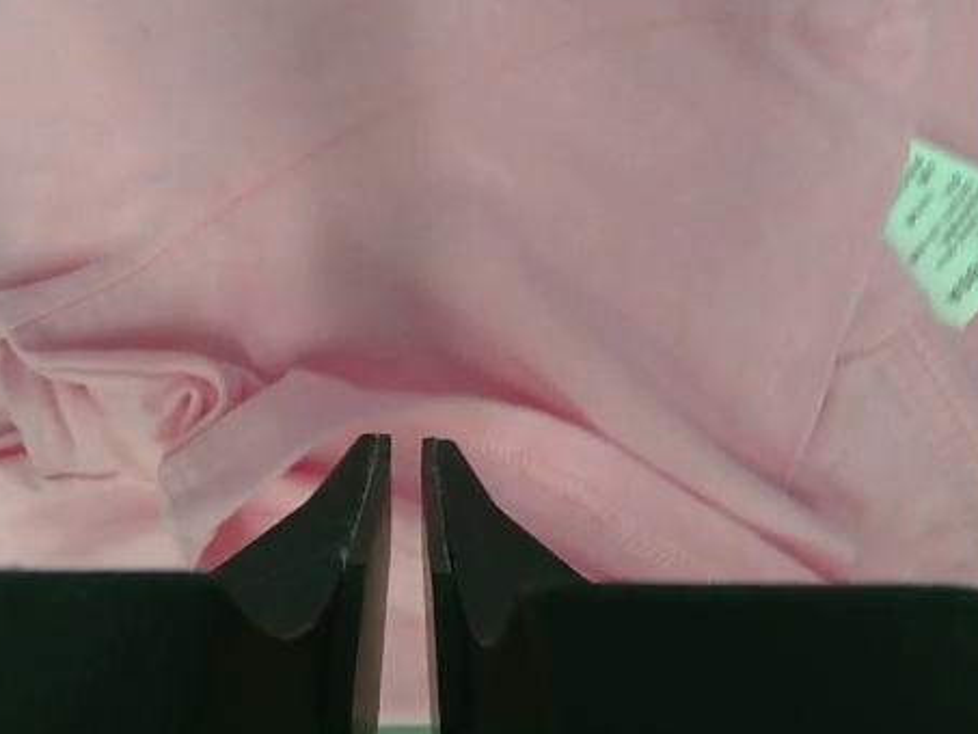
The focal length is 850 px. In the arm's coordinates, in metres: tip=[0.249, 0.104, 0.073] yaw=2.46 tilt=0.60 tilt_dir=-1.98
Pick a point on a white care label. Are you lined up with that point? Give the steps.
White care label: at (970, 227)
Where the gripper would land, going straight down: (450, 365)
Error right in the image ~ 0.108 m
Error up in the image ~ 0.038 m
Image right, in the arm's axes = (cos(yaw), sin(yaw)) = (cos(2.46), sin(2.46)) = (-0.777, 0.630)
Image up, in the arm's axes = (-sin(yaw), cos(yaw)) = (-0.630, -0.777)
Move = error right * image right + error up * image up = 0.108 * (-0.777, 0.630) + 0.038 * (-0.630, -0.777) = (-0.108, 0.039) m
New position = tip + move = (0.249, 0.104) + (-0.108, 0.039) = (0.141, 0.143) m
Distance to move = sqrt((-0.108)**2 + 0.039**2) = 0.115 m
Lined up (within 0.02 m)? 0.115 >= 0.02, so no
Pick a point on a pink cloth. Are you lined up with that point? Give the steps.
Pink cloth: at (480, 102)
Where the gripper would land, going straight down: (450, 365)
Error right in the image ~ 0.006 m
Error up in the image ~ 0.060 m
Image right, in the arm's axes = (cos(yaw), sin(yaw)) = (cos(2.46), sin(2.46)) = (-0.777, 0.630)
Image up, in the arm's axes = (-sin(yaw), cos(yaw)) = (-0.630, -0.777)
Move = error right * image right + error up * image up = 0.006 * (-0.777, 0.630) + 0.060 * (-0.630, -0.777) = (-0.042, -0.043) m
New position = tip + move = (0.249, 0.104) + (-0.042, -0.043) = (0.207, 0.061) m
Distance to move = sqrt((-0.042)**2 + (-0.043)**2) = 0.060 m
Lined up (within 0.02 m)? 0.060 >= 0.02, so no
